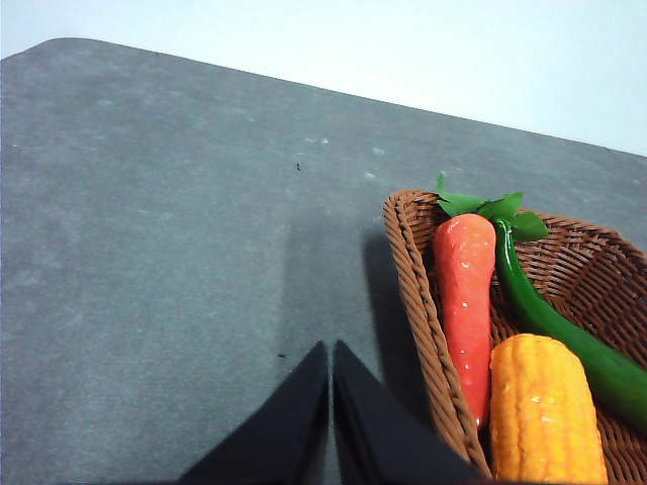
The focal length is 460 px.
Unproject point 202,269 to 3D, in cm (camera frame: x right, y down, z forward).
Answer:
(-9.2, 1.9, 31.6)

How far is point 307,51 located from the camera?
2.249ft

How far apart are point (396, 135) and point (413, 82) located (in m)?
0.154

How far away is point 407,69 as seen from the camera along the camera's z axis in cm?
70.6

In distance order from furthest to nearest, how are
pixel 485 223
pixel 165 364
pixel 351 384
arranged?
pixel 485 223 → pixel 165 364 → pixel 351 384

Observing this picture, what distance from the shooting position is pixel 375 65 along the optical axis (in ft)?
2.301

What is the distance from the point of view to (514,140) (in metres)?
0.711

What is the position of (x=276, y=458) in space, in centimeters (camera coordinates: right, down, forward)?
(-0.9, 3.4, 7.2)

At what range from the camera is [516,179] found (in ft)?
1.913

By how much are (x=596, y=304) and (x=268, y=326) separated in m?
0.243

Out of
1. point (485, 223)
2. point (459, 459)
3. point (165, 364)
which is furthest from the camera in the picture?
point (485, 223)

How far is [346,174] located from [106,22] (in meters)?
0.445

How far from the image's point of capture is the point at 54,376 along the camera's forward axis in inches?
8.96

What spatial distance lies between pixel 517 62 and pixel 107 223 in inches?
25.00

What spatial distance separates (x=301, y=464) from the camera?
75 mm

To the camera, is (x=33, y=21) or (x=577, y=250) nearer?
(x=577, y=250)

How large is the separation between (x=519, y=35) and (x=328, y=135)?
0.353m

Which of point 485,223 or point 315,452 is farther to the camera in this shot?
point 485,223

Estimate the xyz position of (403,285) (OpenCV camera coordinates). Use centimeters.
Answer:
(3.7, 2.4, 25.0)

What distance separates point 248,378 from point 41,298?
5.02 inches

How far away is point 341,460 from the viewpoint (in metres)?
0.105

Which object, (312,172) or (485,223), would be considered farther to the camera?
(312,172)

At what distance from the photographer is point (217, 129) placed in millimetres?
503
